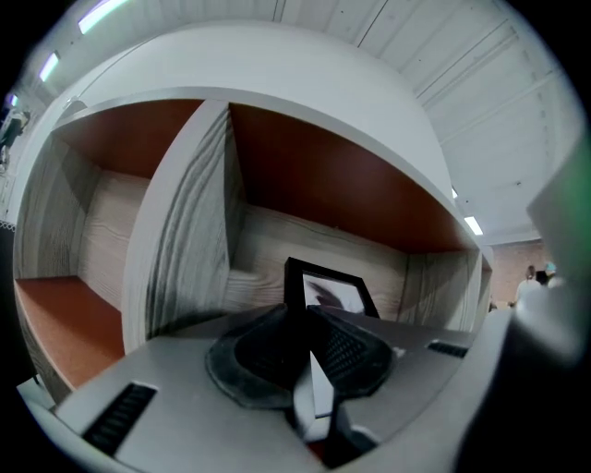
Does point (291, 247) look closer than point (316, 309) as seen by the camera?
No

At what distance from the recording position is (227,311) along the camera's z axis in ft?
0.490

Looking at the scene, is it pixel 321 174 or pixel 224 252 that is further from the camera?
pixel 224 252

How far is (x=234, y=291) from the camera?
0.155 meters

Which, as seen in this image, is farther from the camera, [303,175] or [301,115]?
[303,175]

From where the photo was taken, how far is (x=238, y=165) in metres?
0.089

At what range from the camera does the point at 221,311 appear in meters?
0.144

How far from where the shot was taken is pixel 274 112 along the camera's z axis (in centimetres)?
4.7

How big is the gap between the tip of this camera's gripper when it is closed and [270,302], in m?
0.072

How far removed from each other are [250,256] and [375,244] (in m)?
0.191

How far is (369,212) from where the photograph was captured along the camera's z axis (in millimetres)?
119

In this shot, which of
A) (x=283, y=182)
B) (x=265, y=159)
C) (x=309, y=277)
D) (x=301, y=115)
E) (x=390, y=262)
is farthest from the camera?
(x=390, y=262)

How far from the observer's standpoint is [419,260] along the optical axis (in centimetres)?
20.2

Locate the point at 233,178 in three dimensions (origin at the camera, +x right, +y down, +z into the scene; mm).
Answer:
(-42, -40, 88)

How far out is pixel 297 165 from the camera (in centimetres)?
8.2

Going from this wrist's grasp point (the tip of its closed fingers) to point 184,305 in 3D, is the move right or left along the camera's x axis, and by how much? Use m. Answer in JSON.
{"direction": "left", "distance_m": 0.063}

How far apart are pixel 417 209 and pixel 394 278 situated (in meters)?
0.178

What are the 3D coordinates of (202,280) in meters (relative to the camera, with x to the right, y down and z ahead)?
(-0.058, 0.028, 0.076)

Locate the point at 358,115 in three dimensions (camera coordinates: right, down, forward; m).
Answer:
(0.153, -0.288, 0.254)

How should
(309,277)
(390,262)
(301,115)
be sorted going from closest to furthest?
(301,115) < (309,277) < (390,262)

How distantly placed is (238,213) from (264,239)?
1.94 inches

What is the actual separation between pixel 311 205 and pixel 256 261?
9.4 cm

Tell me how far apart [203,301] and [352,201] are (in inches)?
5.41

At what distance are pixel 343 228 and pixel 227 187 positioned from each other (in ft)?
0.502

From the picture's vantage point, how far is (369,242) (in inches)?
8.15

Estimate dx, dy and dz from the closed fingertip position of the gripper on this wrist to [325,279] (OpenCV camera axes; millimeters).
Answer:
(24, -8, 31)

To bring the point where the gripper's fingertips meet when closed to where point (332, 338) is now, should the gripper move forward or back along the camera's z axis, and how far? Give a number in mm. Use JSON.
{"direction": "back", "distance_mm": 39}
